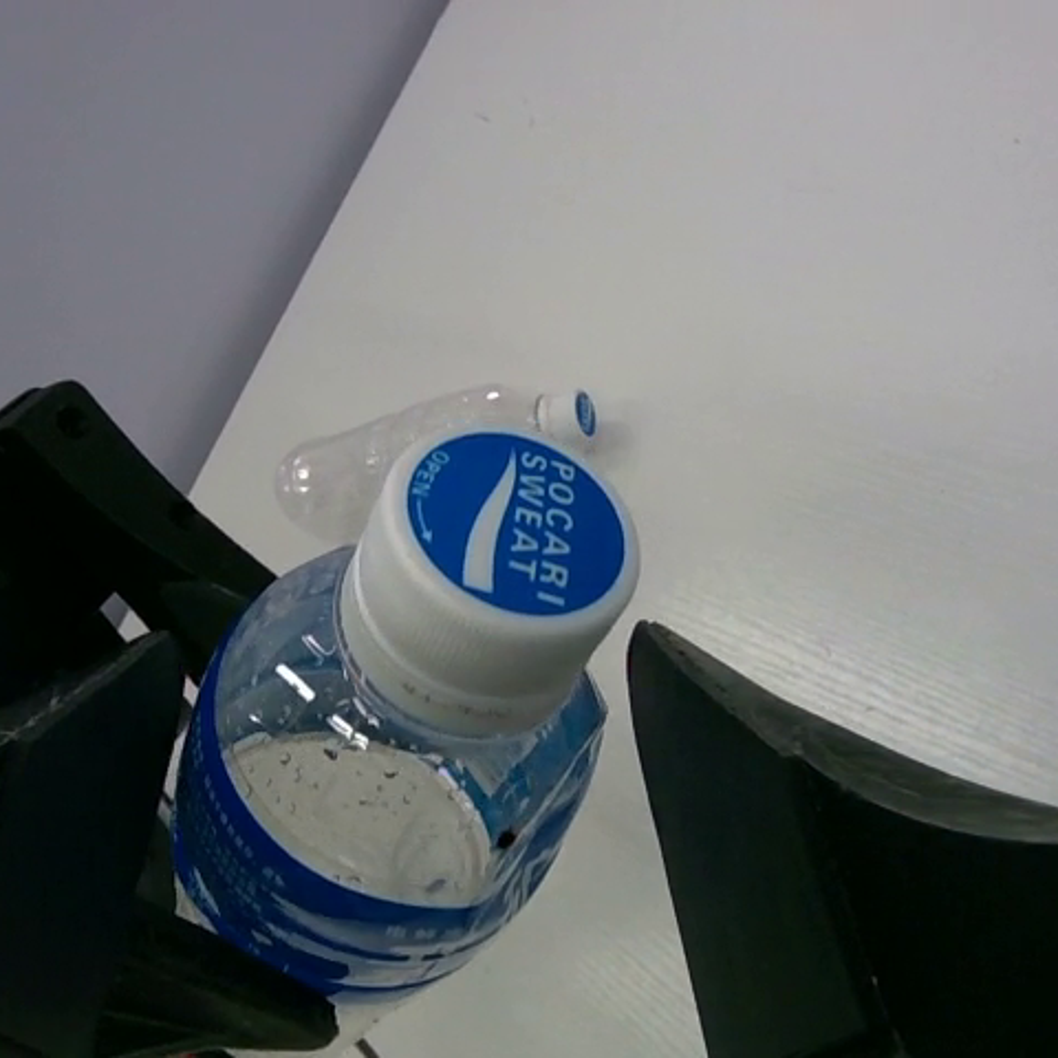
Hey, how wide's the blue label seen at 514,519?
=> 0.025 meters.
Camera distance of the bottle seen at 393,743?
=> 0.111 meters.
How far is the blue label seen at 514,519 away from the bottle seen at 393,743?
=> 0.036 meters.
